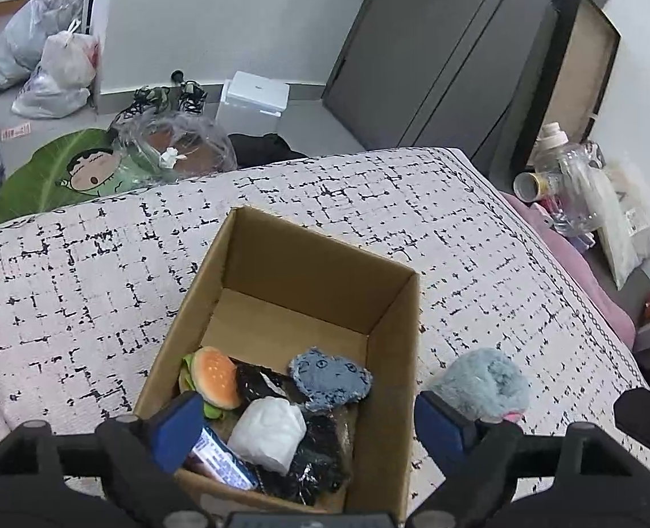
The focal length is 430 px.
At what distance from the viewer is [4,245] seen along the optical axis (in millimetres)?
289

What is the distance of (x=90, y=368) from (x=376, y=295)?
9.17 inches

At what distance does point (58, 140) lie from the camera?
1001 mm

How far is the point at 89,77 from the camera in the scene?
104.7 centimetres

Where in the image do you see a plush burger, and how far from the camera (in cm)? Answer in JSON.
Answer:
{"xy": [216, 376], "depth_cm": 26.5}

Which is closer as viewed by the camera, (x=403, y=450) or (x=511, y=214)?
(x=403, y=450)

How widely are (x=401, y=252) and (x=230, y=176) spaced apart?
21.0 cm

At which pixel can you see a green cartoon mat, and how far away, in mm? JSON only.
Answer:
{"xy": [70, 174], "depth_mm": 941}

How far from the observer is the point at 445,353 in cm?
40.6

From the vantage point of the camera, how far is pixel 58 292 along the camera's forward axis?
0.983ft

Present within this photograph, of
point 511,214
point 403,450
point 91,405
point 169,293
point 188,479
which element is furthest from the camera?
point 511,214

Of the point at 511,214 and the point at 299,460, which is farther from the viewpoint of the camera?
the point at 511,214

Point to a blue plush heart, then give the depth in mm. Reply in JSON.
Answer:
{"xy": [329, 377], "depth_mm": 309}

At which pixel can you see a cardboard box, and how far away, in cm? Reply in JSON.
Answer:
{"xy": [395, 350], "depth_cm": 30.3}

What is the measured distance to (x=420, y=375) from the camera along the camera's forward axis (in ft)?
1.244

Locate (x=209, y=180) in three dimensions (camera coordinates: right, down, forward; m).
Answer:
(-0.122, -0.091, 0.437)

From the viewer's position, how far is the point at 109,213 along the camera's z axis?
358 millimetres

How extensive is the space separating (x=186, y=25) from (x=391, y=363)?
1.237 meters

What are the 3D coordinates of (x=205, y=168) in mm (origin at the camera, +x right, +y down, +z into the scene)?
(-317, -261, 1088)

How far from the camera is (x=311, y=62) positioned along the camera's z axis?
58.48 inches

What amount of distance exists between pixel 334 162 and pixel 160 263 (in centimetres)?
27.3
